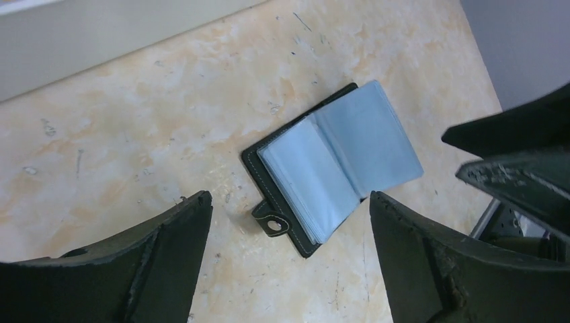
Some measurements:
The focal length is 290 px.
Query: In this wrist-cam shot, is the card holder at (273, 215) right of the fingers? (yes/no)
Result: No.
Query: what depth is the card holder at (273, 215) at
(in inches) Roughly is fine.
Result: Approximately 9 inches.
